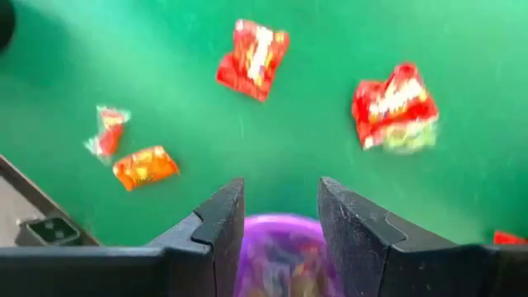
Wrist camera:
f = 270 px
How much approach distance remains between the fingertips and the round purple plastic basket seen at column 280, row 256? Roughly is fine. about 13 centimeters
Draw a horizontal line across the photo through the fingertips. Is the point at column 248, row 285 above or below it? below
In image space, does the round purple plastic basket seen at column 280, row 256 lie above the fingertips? no
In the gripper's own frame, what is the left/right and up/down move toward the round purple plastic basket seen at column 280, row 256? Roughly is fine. 1 centimeter right, 15 centimeters down
